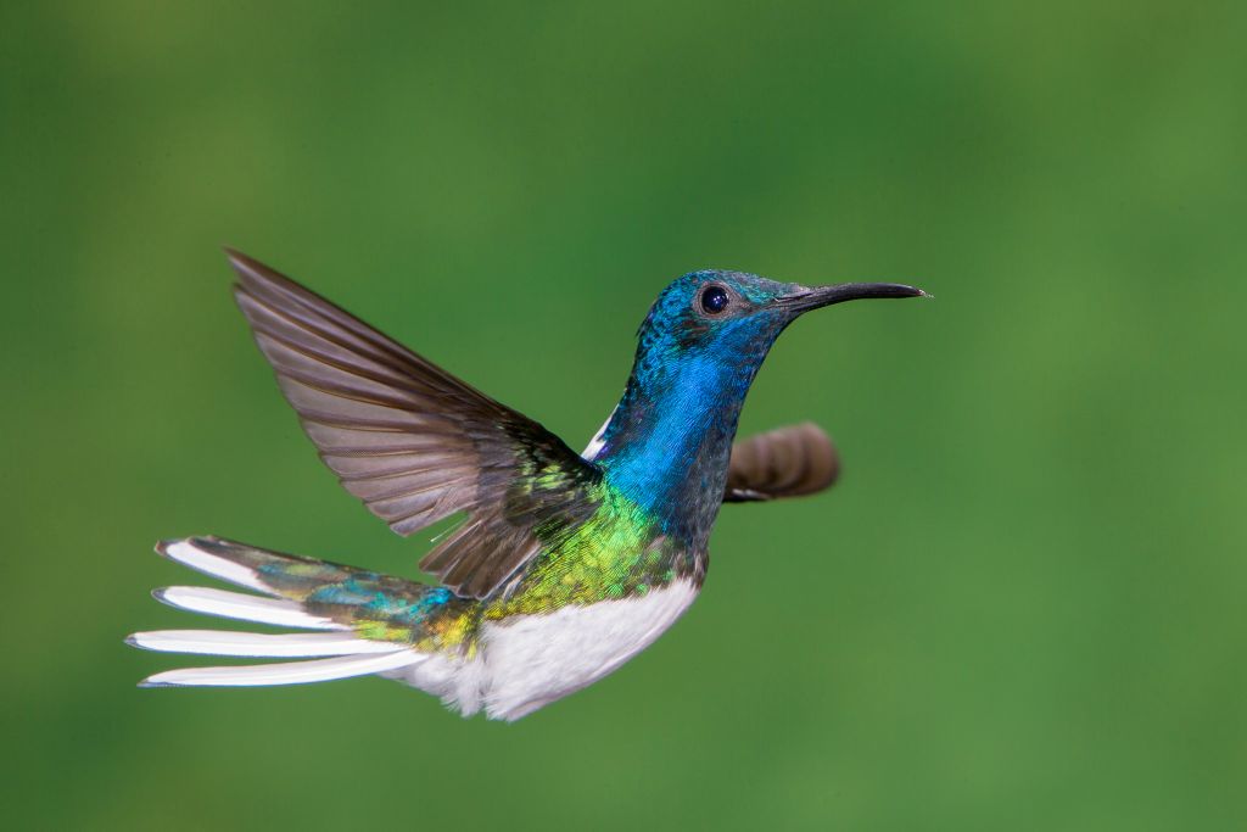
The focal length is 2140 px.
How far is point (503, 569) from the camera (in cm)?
28.5
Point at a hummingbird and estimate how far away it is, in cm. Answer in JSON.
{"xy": [513, 492], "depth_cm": 28.2}
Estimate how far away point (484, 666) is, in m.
0.295
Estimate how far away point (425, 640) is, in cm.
30.3
